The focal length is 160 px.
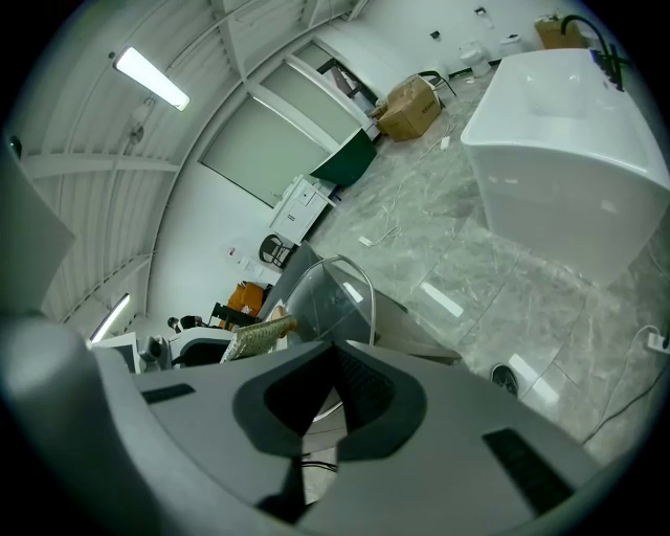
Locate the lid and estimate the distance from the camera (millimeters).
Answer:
[333, 295], 281 millimeters

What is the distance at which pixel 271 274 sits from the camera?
3.04 meters

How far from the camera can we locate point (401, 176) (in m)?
1.61

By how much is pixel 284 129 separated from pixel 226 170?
1.33 meters

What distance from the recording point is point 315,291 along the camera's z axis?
0.33m

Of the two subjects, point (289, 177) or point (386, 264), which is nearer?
point (386, 264)

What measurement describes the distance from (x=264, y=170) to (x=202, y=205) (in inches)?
54.56

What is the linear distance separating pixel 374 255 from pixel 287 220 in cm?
176.1

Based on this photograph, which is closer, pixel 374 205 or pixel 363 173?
pixel 374 205

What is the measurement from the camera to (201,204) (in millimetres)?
2384

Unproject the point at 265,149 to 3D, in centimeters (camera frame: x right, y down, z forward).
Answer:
(-129.5, -214.3, 243.1)

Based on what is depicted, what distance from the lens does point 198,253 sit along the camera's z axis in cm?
268.0

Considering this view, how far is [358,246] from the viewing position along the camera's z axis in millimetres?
1632

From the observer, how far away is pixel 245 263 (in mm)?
2790

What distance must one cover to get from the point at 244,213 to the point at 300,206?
3.984 feet

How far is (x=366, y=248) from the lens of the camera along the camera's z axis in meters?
1.51

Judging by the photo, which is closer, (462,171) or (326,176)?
(462,171)

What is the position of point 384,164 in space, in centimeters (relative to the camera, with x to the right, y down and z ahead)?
(74.7, -147.0, 206.7)
